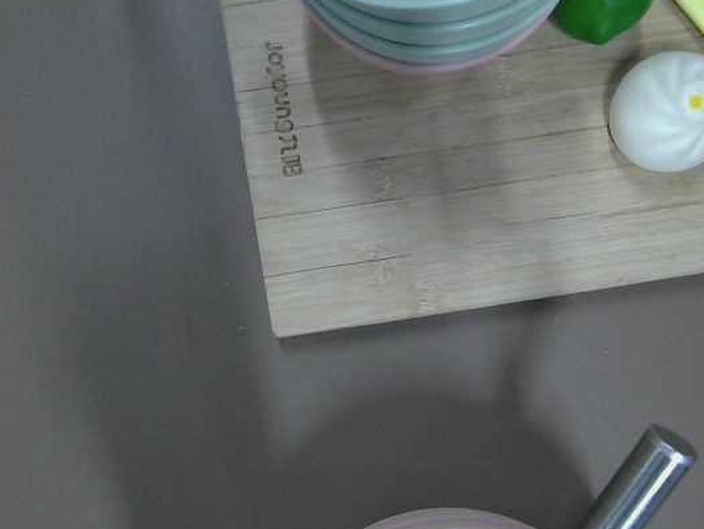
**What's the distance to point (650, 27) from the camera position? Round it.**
approximately 33 centimetres

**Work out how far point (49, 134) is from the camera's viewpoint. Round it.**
approximately 35 centimetres

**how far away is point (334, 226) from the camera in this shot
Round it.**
approximately 33 centimetres

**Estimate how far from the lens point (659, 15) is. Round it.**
approximately 33 centimetres

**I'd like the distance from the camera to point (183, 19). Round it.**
approximately 35 centimetres

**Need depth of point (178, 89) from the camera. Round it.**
approximately 35 centimetres

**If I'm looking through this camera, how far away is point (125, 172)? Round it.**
approximately 35 centimetres

